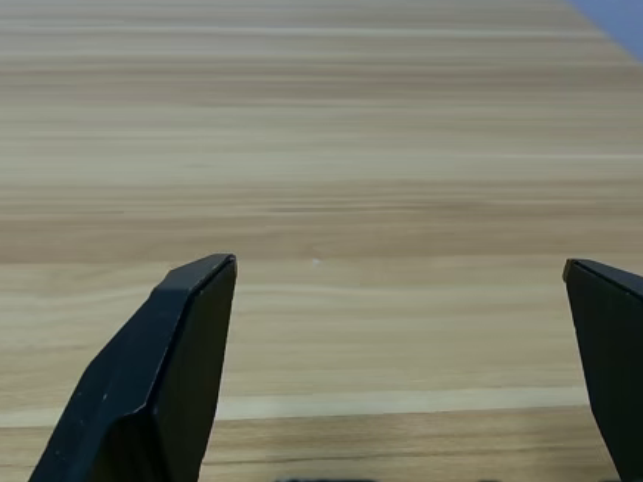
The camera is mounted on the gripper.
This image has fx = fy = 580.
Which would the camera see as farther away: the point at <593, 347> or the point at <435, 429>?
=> the point at <435, 429>
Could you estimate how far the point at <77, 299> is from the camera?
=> 22.5 cm
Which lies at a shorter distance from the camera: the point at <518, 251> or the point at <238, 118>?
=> the point at <518, 251>
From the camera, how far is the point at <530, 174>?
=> 29.9 cm
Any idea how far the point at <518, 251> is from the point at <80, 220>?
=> 19.7 cm
